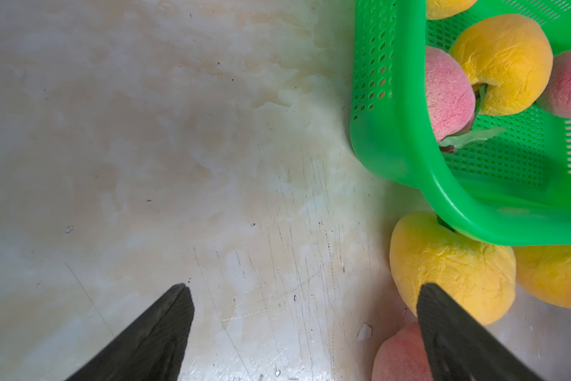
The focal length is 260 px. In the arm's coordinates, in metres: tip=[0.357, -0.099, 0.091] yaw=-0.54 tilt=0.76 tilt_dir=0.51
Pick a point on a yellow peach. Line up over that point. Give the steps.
Yellow peach: pixel (451, 267)
Going straight down, the gripper lands at: (249, 259)
Gap right in the picture ≈ 0.104 m
Gap up in the picture ≈ -0.003 m
Picture right, in the arm's axes = (cos(yaw), sin(yaw)) = (cos(-0.54), sin(-0.54)) = (0.858, -0.514)
Picture up, in the arm's axes = (-sin(yaw), cos(yaw)) = (0.514, 0.858)
Move = gap right × picture right + gap up × picture up = 0.104 × (0.858, -0.514) + (-0.003) × (0.514, 0.858) = (0.088, -0.056) m
Target = tip + move = (0.357, -0.099) + (0.088, -0.056) = (0.445, -0.155) m
Distance to move = √(0.088² + (-0.056)²) = 0.104 m
Lined up already (within 0.02 m)? 0.104 ≥ 0.02, so no
